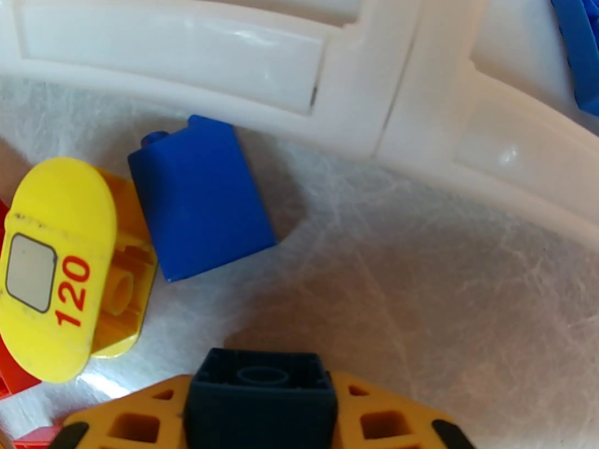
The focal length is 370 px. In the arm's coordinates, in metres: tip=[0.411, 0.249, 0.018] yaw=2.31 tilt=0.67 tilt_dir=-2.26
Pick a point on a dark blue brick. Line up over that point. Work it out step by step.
Dark blue brick: at (259, 390)
Going straight down, the gripper lands at: (257, 379)
Gap right in the picture ~ 0.003 m
Gap up in the picture ~ 0.004 m
Picture right, in the arm's axes = (cos(yaw), sin(yaw)) = (cos(2.31), sin(2.31)) = (-0.674, 0.739)
Picture up, in the arm's axes = (-sin(yaw), cos(yaw)) = (-0.739, -0.674)
Move = gap right * picture right + gap up * picture up = 0.003 * (-0.674, 0.739) + 0.004 * (-0.739, -0.674) = (-0.005, 0.000) m
New position = tip + move = (0.411, 0.249) + (-0.005, 0.000) = (0.406, 0.249) m
Length of the move = sqrt((-0.005)**2 + 0.000**2) = 0.005 m
Lined up before moving (within 0.02 m)? 0.005 < 0.02, so yes
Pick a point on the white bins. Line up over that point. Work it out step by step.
White bins: at (202, 42)
Going straight down, the gripper lands at: (257, 379)
Gap right in the picture ~ -0.008 m
Gap up in the picture ~ 0.078 m
Picture right, in the arm's axes = (cos(yaw), sin(yaw)) = (cos(2.31), sin(2.31)) = (-0.674, 0.739)
Picture up, in the arm's axes = (-sin(yaw), cos(yaw)) = (-0.739, -0.674)
Move = gap right * picture right + gap up * picture up = -0.008 * (-0.674, 0.739) + 0.078 * (-0.739, -0.674) = (-0.052, -0.058) m
New position = tip + move = (0.411, 0.249) + (-0.052, -0.058) = (0.359, 0.191) m
Length of the move = sqrt((-0.052)**2 + (-0.058)**2) = 0.078 m
Lined up before moving (within 0.02 m)? 0.078 >= 0.02, so no
